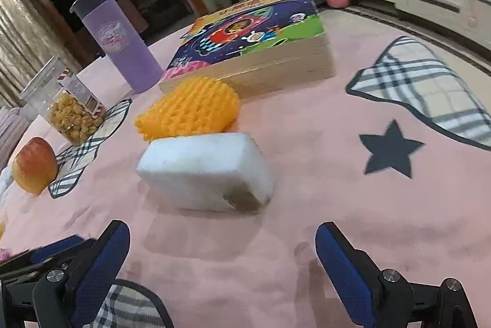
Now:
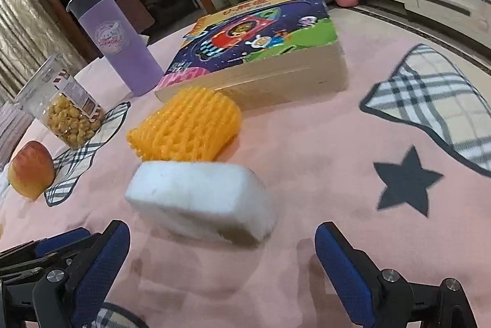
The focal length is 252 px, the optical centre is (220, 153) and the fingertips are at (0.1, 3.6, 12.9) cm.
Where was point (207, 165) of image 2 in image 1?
[213, 135]
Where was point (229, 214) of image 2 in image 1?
[235, 173]
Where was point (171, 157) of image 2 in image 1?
[178, 134]
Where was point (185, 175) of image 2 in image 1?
[193, 145]
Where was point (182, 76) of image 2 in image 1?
[183, 69]
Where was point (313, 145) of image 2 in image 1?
[304, 123]
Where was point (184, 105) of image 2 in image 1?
[189, 91]
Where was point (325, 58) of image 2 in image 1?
[313, 49]
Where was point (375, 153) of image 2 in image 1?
[360, 127]
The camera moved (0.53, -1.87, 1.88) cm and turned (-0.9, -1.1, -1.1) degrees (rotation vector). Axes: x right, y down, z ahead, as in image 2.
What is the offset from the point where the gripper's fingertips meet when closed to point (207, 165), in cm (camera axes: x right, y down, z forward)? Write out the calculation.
Same point in image 1: (213, 135)
Lens distortion: small
Without the rotation = (213, 135) rotated by (0.9, 1.1, 1.1) degrees = (218, 131)
Shift in y = 131 - 165 = -34 px
Pixels from centre = 131 - 153 = -22 px
Depth = (focal length * move down - pixels from centre * move ahead) / shift = (252 * (-1.87) - (-22) * 1.88) / (-34) = (-471.24 - (-41.36)) / (-34) = -429.88 / (-34) = 12.6 cm
Right of the camera = (x - centre x) * depth / focal length = (207 - 220) * 12.6 / 252 = -0.6 cm
Down from the camera = (y - centre y) * depth / focal length = (165 - 153) * 12.6 / 252 = 0.6 cm
From the fingertips = (right, down, depth) - fingertips = (-0.6, 0.6, 12.6) - (0.1, 3.6, 12.9) = (-0.7, -3.0, -0.3) cm
Between the fingers? no
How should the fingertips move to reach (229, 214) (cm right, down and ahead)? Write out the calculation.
Same point in image 1: (235, 173)
Lens distortion: small
Without the rotation = (235, 173) rotated by (0.9, 1.1, 1.1) degrees = (239, 169)
Shift in y = 169 - 214 = -45 px
Pixels from centre = 169 - 153 = 16 px
Depth = (focal length * move down - pixels from centre * move ahead) / shift = (252 * (-1.87) - 16 * 1.88) / (-45) = (-471.24 - 30.08) / (-45) = -501.32 / (-45) = 11.1 cm
Right of the camera = (x - centre x) * depth / focal length = (229 - 220) * 11.1 / 252 = 0.4 cm
Down from the camera = (y - centre y) * depth / focal length = (214 - 153) * 11.1 / 252 = 2.7 cm
From the fingertips = (right, down, depth) - fingertips = (0.4, 2.7, 11.1) - (0.1, 3.6, 12.9) = (0.3, -0.9, -1.8) cm
Between the fingers? maybe
